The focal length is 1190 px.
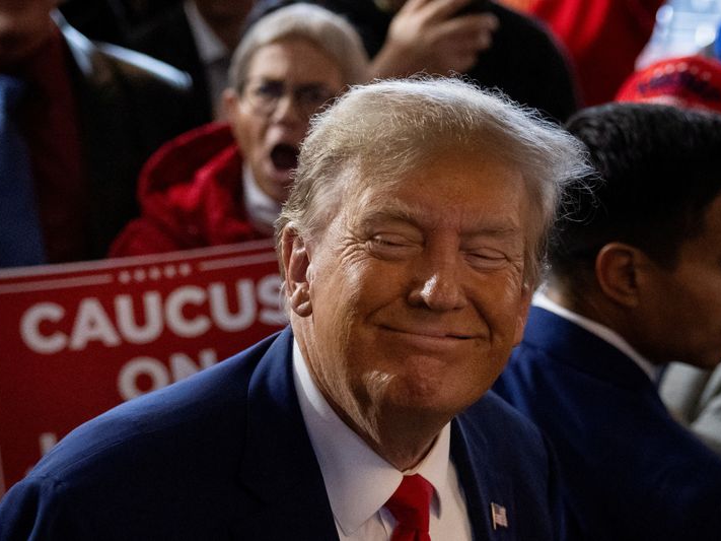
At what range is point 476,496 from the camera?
1.79m

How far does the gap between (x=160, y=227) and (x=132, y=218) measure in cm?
17

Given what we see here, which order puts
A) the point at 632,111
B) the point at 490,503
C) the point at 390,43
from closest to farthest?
the point at 490,503, the point at 632,111, the point at 390,43

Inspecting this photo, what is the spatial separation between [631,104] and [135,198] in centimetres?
142

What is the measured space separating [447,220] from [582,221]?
2.47ft

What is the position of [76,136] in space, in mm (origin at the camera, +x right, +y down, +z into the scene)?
(-732, -345, 3073)

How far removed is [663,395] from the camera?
2875 millimetres

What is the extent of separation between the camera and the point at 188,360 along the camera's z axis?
108 inches

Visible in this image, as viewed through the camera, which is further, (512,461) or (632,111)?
(632,111)

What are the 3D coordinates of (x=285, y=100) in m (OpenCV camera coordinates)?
(-0.20, -0.45, 3.16)

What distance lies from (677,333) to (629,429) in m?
0.27

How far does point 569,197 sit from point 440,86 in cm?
48

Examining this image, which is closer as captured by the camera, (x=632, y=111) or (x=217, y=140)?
(x=632, y=111)

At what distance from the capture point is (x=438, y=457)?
173cm

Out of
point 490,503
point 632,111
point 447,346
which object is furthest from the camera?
point 632,111

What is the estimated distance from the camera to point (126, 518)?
150 cm

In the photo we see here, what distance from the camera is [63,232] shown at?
2987mm

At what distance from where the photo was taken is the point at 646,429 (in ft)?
6.76

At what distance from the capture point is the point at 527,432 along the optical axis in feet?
6.58

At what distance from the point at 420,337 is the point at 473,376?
0.34ft

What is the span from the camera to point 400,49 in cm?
327

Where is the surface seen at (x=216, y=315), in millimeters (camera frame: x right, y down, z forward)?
(-335, 104, 2773)

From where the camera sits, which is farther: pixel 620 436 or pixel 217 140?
pixel 217 140
